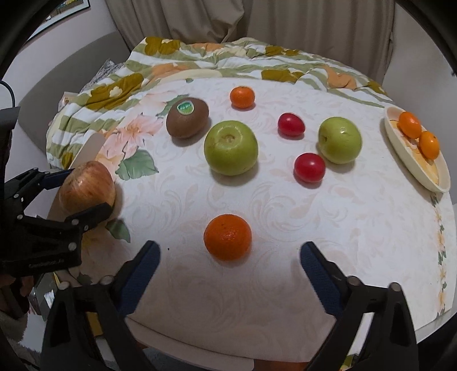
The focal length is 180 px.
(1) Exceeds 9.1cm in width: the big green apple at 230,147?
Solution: no
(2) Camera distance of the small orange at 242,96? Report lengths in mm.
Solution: about 215mm
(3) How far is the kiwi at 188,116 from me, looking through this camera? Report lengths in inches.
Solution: about 7.2in
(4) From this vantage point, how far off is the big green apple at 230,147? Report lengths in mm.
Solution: about 146mm
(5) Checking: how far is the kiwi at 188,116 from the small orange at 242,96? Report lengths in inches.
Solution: about 3.4in
